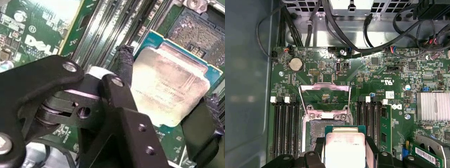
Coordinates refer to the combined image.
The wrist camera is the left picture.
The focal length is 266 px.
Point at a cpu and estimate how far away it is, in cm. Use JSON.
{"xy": [173, 85], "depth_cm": 14.2}
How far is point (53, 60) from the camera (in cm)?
10.3
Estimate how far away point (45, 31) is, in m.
0.192
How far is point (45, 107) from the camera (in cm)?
9.9
